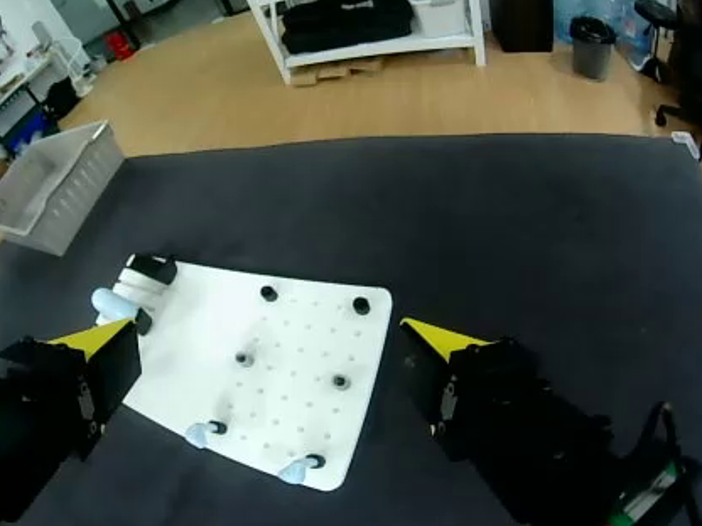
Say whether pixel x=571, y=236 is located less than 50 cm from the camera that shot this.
yes

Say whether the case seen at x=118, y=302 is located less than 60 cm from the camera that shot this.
yes

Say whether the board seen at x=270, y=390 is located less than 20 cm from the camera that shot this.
no

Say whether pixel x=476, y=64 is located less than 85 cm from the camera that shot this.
no

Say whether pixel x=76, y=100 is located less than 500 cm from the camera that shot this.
yes

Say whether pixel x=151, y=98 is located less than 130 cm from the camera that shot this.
no

